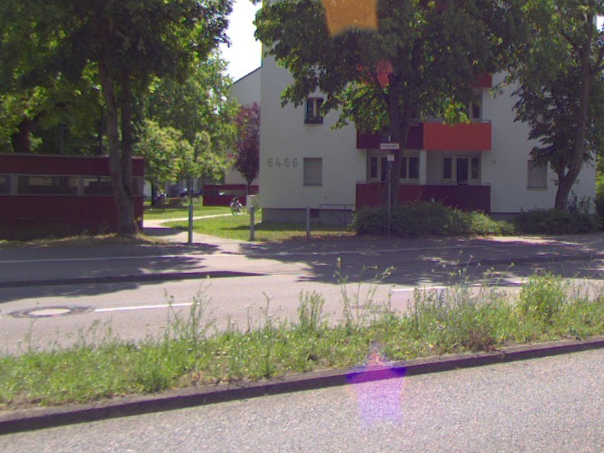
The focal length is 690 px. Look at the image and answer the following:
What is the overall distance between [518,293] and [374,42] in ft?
35.3

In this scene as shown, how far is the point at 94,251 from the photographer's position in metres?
12.7

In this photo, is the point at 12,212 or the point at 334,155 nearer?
the point at 12,212

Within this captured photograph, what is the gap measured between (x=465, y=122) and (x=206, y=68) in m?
43.7

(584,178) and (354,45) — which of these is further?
(584,178)

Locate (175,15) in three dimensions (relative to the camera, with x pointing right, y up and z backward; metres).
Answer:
(-3.37, 5.50, -18.86)

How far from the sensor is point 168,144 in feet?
158

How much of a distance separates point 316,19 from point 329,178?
481 inches

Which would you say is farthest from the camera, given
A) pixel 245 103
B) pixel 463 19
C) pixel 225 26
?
pixel 245 103

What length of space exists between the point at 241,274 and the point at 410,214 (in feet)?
34.0

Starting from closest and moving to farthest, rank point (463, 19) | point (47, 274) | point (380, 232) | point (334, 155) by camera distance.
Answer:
point (47, 274) < point (463, 19) < point (380, 232) < point (334, 155)

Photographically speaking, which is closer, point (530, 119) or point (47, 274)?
point (47, 274)

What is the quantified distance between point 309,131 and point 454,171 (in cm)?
678

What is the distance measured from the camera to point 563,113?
77.7 feet

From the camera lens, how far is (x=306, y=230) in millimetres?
17539

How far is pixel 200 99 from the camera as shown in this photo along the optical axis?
6483 cm

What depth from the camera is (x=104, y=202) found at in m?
19.9

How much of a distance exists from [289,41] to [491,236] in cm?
794

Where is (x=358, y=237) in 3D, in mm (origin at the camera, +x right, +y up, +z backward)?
(1390, -234, -16598)

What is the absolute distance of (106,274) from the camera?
10595 mm

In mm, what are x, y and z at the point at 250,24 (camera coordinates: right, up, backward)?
(-1517, 5970, -21136)

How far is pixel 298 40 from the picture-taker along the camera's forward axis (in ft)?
65.6

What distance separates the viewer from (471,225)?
2041 centimetres
